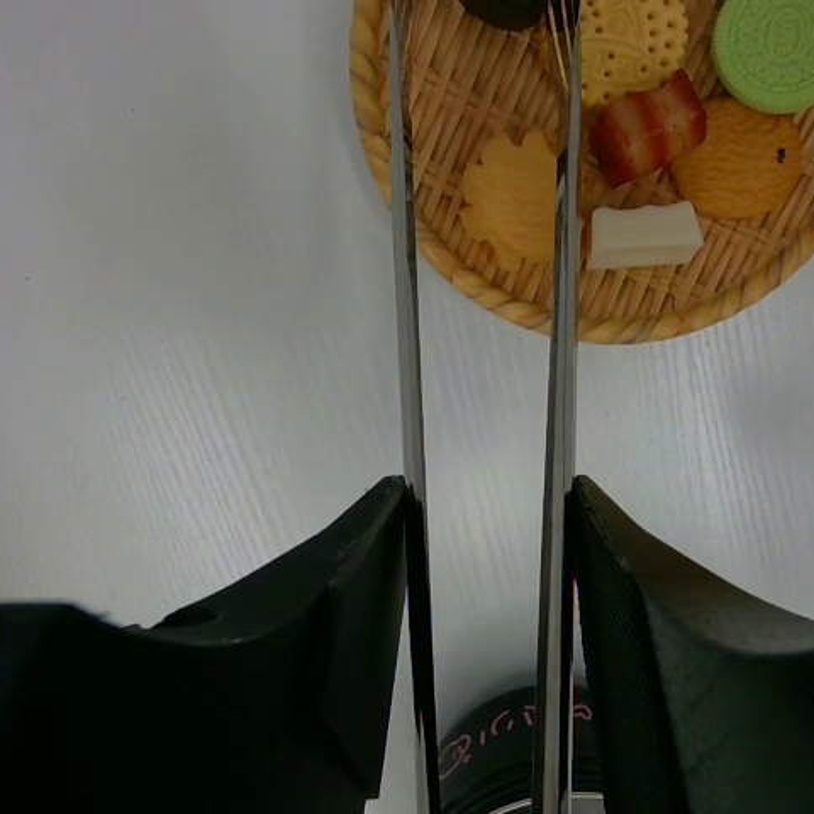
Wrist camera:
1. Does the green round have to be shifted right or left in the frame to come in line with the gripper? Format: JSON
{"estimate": "left"}
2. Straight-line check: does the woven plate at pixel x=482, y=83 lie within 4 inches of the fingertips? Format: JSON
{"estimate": false}
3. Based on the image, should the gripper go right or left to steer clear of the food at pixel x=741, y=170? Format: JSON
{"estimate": "left"}
